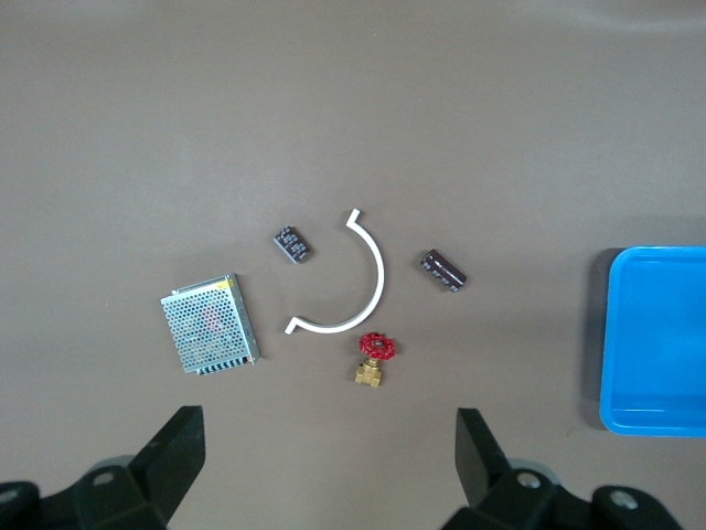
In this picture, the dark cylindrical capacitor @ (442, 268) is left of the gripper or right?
Right
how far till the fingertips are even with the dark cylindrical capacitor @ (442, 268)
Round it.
0.43 m
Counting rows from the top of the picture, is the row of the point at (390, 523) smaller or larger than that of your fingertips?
Larger
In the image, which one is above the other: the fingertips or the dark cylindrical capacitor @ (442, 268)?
The dark cylindrical capacitor @ (442, 268)
